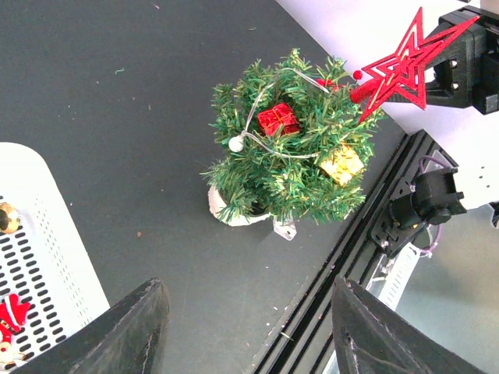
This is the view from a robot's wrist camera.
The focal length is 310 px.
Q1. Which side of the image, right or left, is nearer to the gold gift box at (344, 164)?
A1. right

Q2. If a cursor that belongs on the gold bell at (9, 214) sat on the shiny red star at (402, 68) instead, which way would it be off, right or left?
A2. right

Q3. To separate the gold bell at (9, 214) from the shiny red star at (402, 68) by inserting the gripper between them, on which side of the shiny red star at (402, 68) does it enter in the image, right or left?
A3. left

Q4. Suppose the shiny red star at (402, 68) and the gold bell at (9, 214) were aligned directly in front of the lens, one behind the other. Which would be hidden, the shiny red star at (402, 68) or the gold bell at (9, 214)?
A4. the gold bell

